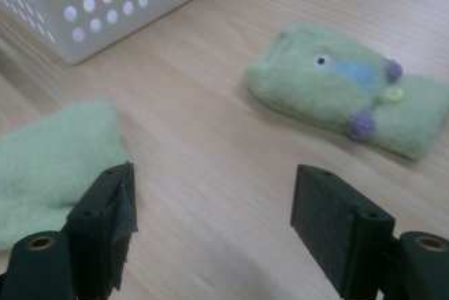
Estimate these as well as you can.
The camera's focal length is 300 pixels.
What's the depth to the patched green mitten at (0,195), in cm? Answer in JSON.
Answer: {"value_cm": 14.3}
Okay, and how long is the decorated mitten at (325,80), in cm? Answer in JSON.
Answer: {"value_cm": 11.0}
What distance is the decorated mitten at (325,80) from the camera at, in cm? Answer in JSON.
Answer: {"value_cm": 17.1}
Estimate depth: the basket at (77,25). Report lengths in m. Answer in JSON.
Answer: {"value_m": 0.206}
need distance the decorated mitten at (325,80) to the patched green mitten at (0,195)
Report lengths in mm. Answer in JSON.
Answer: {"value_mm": 183}
